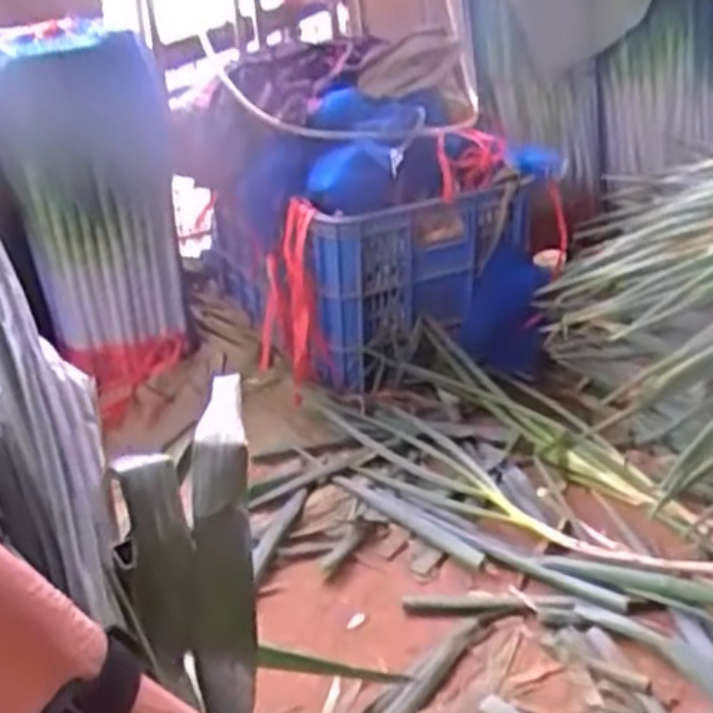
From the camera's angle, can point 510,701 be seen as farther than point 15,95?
No

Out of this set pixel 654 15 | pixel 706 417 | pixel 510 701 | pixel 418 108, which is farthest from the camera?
pixel 654 15

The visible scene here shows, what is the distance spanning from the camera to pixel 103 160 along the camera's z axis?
137.8 centimetres

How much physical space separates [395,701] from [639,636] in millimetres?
282

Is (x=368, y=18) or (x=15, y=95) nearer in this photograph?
(x=15, y=95)

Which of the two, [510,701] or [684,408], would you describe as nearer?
[510,701]

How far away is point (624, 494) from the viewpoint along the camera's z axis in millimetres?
1296

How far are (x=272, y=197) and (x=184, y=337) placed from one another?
335mm

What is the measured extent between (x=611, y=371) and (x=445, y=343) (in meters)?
0.26

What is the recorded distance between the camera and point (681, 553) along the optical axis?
1.18 metres

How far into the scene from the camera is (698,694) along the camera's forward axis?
99.3 cm

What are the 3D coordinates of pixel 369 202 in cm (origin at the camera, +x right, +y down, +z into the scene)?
(1.9, -22.3, 138.2)

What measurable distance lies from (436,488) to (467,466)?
0.07 meters

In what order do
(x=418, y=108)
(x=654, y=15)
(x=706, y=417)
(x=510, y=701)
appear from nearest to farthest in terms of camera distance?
(x=510, y=701) < (x=706, y=417) < (x=418, y=108) < (x=654, y=15)

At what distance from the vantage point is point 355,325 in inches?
58.13

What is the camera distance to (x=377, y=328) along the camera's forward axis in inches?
59.25

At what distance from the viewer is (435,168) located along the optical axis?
142.5 cm

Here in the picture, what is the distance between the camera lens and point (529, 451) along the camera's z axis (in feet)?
4.51

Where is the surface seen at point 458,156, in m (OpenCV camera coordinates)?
(0.154, -0.301, 1.443)

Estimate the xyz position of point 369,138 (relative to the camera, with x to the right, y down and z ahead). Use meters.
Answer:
(0.019, -0.312, 1.369)

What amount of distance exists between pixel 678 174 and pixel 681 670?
0.83 meters

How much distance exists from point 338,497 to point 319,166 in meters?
0.48

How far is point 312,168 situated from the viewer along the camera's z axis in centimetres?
138.8
